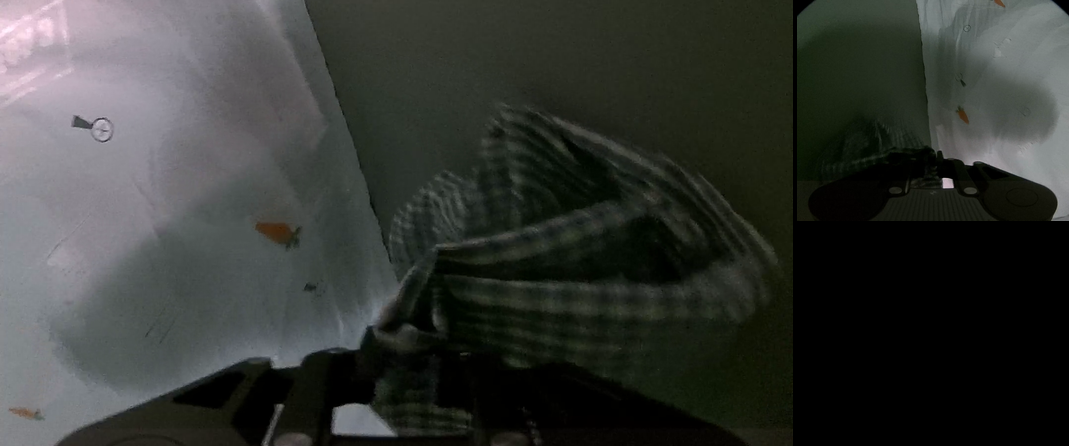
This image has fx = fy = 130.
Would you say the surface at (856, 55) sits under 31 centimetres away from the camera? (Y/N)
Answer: Y
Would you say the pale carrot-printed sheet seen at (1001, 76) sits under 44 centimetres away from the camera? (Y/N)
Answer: Y
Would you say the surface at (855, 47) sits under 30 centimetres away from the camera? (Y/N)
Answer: Y
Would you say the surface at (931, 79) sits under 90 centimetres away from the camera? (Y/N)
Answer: Y
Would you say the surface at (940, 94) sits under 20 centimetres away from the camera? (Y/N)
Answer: N
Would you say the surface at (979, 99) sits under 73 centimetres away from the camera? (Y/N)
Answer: Y
